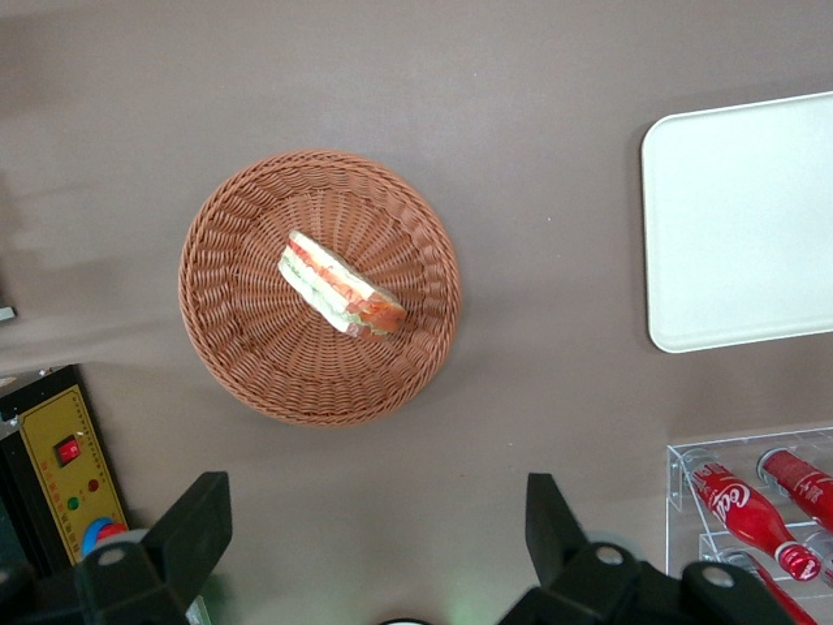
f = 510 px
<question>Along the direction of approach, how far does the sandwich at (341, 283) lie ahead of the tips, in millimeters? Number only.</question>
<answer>330</answer>
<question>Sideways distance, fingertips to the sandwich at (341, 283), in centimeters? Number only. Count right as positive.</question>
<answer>-6.1</answer>
